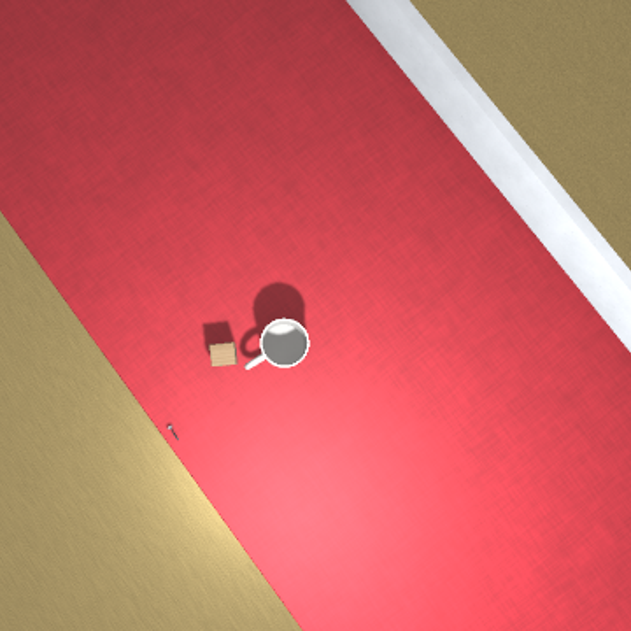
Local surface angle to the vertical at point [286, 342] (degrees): 90
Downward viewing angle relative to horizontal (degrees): 83
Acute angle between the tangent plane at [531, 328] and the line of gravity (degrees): 90
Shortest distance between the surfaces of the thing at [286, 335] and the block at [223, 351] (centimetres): 1.3
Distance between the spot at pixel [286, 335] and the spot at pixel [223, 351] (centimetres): 11.9
